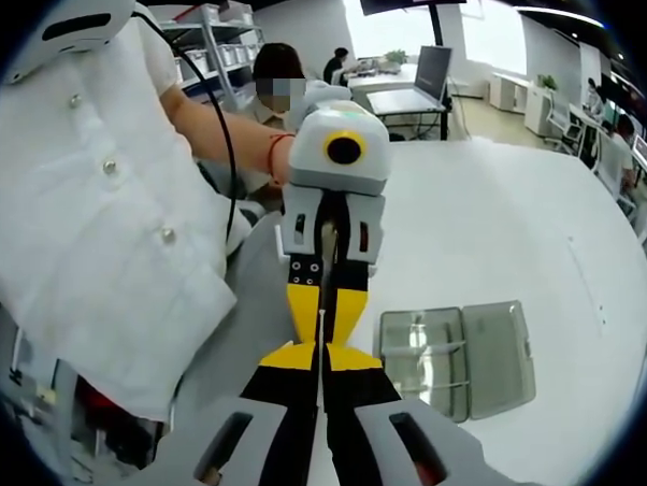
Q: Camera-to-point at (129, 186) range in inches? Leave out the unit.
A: 5.2
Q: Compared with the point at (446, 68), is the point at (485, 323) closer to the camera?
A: Yes
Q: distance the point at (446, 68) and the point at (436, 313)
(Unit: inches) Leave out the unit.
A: 30.2
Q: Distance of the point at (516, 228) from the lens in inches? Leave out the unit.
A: 14.5
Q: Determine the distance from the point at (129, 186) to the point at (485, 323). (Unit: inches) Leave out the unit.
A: 17.2
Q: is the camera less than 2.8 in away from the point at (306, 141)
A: No
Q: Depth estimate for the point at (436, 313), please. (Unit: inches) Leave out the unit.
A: 10.8
